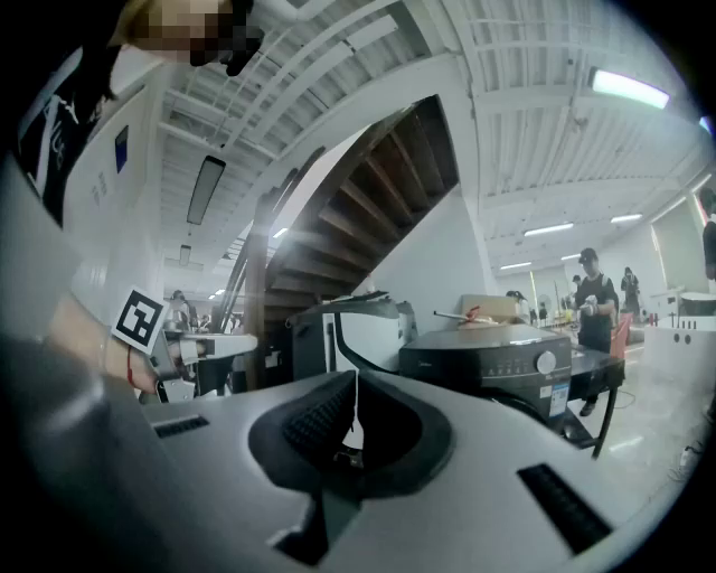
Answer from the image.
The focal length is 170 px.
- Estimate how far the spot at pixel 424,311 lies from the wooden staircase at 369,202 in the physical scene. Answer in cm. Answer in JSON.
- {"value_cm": 140.8}
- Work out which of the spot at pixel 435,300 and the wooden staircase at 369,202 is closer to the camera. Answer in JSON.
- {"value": "wooden staircase at 369,202"}
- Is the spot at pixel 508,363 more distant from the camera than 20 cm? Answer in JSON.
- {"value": true}
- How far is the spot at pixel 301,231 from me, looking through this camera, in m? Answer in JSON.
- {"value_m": 1.337}
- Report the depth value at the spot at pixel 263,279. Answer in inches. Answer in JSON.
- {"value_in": 59.8}
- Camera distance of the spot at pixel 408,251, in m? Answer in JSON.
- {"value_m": 2.124}
